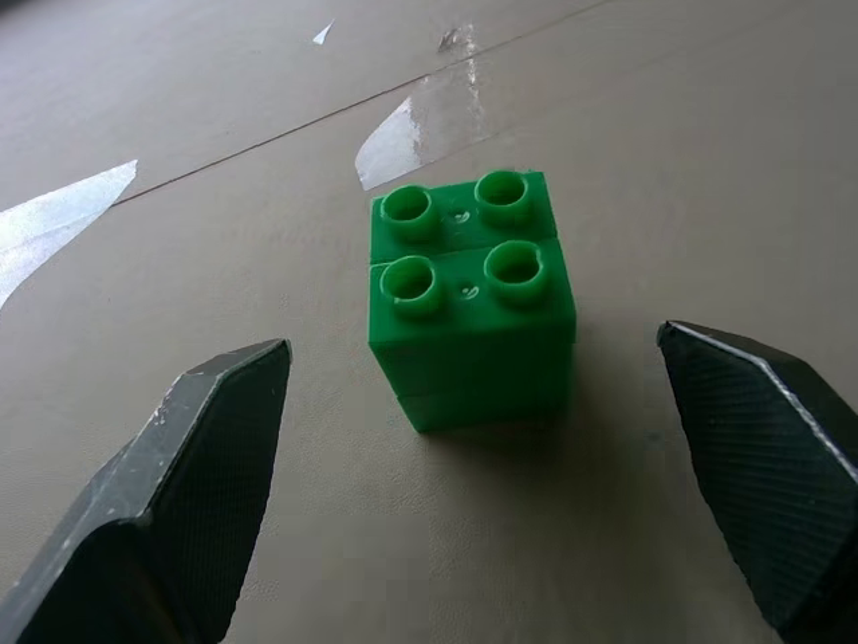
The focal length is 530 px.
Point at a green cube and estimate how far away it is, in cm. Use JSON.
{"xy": [472, 305], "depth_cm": 8.6}
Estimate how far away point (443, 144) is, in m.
0.178
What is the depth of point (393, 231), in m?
0.096
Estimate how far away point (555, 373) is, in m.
0.095
